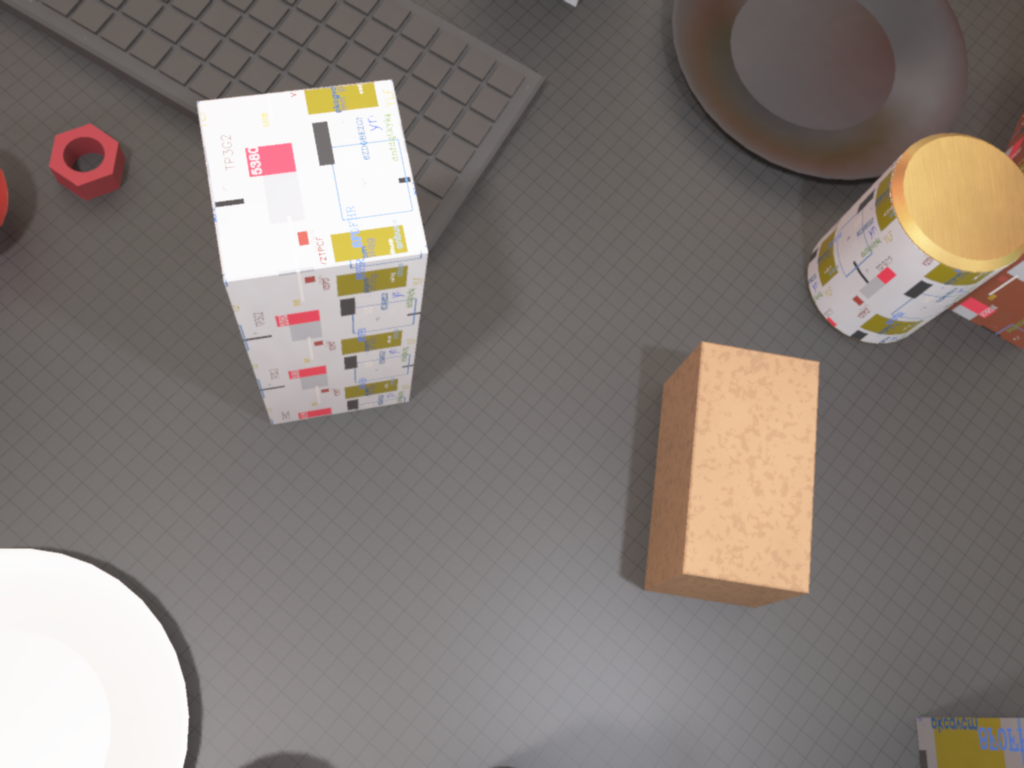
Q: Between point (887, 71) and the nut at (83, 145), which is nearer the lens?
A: the nut at (83, 145)
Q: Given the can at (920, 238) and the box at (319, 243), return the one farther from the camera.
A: the can
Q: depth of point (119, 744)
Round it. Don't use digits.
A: nineteen inches
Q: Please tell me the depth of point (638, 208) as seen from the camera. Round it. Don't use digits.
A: twenty-four inches
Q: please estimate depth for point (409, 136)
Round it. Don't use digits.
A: twenty-three inches
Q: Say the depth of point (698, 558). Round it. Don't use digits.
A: nineteen inches
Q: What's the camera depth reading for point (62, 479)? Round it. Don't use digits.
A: twenty inches
